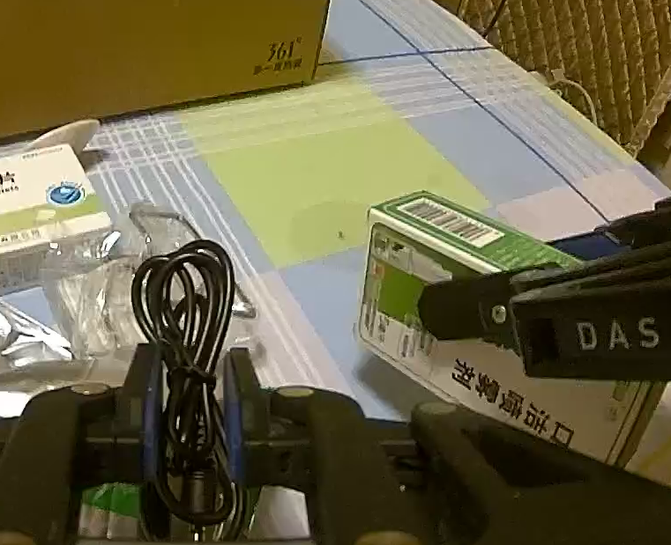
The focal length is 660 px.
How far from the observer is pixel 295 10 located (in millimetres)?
397

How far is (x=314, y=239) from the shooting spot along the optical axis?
0.343 m

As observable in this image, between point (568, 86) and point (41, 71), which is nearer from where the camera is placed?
point (41, 71)

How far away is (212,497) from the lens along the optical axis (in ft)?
0.399

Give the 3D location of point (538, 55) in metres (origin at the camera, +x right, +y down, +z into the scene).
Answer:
(0.336, -0.334, 0.981)

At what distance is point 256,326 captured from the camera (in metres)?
0.296

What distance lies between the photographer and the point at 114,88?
36.2cm

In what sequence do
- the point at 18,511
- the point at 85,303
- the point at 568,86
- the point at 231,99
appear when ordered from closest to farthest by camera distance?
1. the point at 18,511
2. the point at 85,303
3. the point at 231,99
4. the point at 568,86

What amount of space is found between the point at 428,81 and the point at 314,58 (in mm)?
102

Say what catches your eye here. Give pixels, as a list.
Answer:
- coiled black cable (190, 336)

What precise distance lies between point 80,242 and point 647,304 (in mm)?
238

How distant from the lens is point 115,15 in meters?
0.326

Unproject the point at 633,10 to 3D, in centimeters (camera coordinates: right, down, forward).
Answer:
(44.4, -35.3, 82.2)

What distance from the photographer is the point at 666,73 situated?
0.802m

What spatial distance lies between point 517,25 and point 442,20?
489 mm

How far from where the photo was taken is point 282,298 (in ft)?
1.020

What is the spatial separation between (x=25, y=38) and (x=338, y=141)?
7.88 inches

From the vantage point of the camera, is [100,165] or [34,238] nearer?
[34,238]
